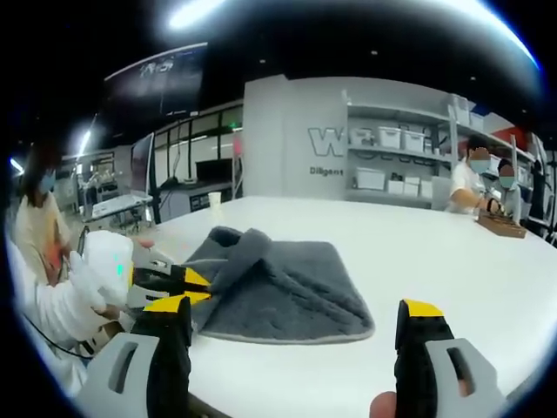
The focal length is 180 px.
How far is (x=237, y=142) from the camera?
106.66 inches

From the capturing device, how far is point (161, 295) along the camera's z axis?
17.5 centimetres

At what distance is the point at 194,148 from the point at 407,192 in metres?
4.57

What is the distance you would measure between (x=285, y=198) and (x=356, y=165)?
186.5 centimetres

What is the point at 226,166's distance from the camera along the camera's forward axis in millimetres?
3420

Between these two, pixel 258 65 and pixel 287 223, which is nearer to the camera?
pixel 287 223

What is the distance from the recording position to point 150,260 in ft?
0.58

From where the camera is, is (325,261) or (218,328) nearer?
(218,328)

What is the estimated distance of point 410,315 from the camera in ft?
0.23

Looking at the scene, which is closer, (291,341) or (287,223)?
(291,341)

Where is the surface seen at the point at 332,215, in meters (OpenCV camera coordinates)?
(0.200, -0.009, 0.814)

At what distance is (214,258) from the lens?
0.40 m

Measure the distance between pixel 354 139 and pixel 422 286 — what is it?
219.7 centimetres

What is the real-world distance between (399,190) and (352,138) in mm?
945

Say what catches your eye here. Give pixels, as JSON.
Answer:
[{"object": "table", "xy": [452, 270]}]

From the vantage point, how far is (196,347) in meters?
0.17

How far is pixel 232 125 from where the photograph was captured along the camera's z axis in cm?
344.3

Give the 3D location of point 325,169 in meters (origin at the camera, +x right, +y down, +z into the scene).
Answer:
(0.586, -0.752, 2.777)
